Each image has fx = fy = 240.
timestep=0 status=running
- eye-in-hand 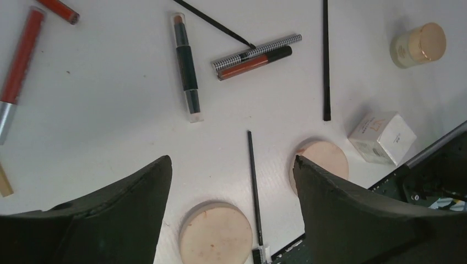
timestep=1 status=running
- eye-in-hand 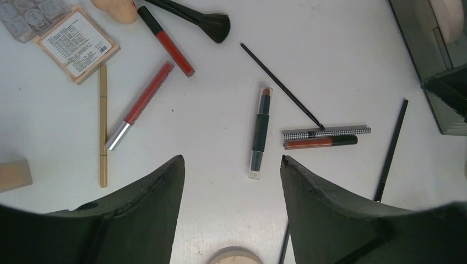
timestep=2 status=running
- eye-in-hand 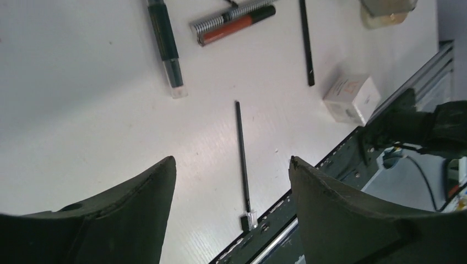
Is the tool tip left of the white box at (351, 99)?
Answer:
yes
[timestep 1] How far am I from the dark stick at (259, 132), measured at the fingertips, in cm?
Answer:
16.4
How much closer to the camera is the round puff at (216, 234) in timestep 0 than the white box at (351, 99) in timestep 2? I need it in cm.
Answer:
5.3
